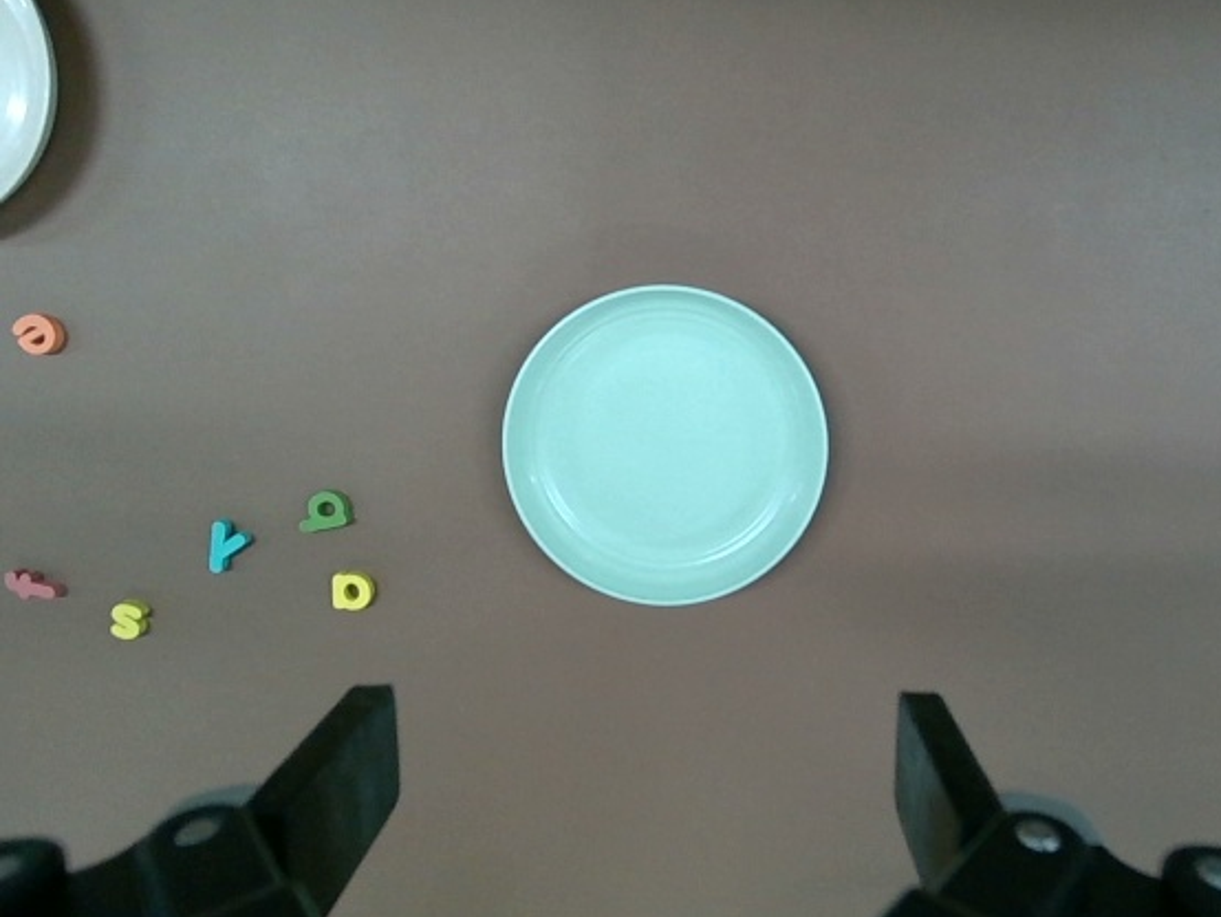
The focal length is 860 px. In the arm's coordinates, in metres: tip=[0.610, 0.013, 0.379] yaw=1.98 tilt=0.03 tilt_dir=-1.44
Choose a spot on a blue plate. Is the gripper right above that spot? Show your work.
Blue plate: at (664, 417)
Where the gripper would land: (705, 431)
Error right in the picture ≈ -0.026 m
Error up in the picture ≈ 0.009 m
Picture right, in the arm's axes = (cos(yaw), sin(yaw)) = (cos(1.98), sin(1.98)) = (-0.398, 0.917)
Picture up, in the arm's axes = (-sin(yaw), cos(yaw)) = (-0.917, -0.398)
Move = error right · picture right + error up · picture up = -0.026 · (-0.398, 0.917) + 0.009 · (-0.917, -0.398) = (0.002, -0.027) m
Target = tip + move = (0.610, 0.013) + (0.002, -0.027) = (0.612, -0.014) m
Distance to move = √(0.002² + (-0.027)²) = 0.027 m
Lined up (within 0.02 m)? 0.027 ≥ 0.02, so no
